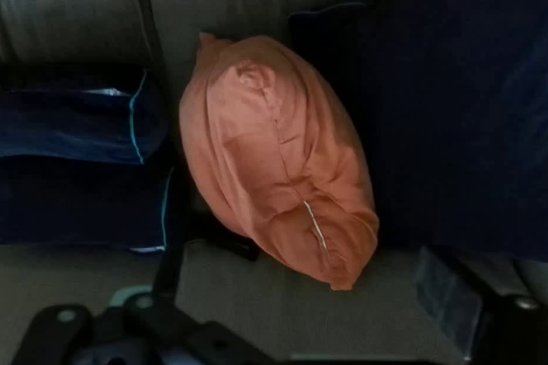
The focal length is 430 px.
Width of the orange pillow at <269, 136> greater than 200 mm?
Yes.
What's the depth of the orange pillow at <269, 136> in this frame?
564 mm.
